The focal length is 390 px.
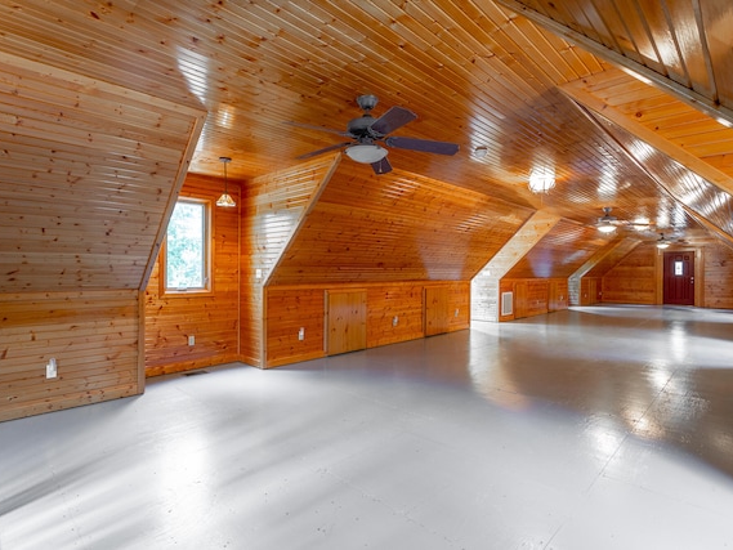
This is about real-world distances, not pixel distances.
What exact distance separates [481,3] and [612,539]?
2897 mm

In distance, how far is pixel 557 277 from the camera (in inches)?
538

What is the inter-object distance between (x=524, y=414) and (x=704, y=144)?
2710 millimetres

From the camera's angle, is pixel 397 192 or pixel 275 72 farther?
pixel 397 192

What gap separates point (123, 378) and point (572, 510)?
14.5 feet

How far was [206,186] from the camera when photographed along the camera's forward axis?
5.44 metres

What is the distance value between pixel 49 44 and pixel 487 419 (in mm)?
4351

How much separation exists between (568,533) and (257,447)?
7.14 feet

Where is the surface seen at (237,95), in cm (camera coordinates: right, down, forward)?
(-99, -138, 296)

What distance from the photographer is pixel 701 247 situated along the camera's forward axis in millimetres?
14326

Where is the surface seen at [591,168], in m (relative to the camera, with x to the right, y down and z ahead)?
(2.83, -1.35, 5.02)

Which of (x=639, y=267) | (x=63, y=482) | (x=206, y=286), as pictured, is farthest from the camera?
(x=639, y=267)

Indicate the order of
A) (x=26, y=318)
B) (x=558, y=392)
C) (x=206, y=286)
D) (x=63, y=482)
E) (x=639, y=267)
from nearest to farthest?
(x=63, y=482)
(x=26, y=318)
(x=558, y=392)
(x=206, y=286)
(x=639, y=267)

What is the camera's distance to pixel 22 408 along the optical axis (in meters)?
3.66

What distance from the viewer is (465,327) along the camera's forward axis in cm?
956

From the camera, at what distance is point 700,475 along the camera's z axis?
2777 millimetres

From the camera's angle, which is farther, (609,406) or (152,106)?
(609,406)

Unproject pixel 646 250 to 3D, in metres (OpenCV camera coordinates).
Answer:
(10.77, -0.95, 15.50)

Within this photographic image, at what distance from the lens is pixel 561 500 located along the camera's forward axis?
2444 millimetres

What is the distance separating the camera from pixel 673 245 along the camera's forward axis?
14.7 metres

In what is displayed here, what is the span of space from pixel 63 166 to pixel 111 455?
2.27 m

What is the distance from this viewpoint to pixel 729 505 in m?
2.43

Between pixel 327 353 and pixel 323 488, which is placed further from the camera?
pixel 327 353
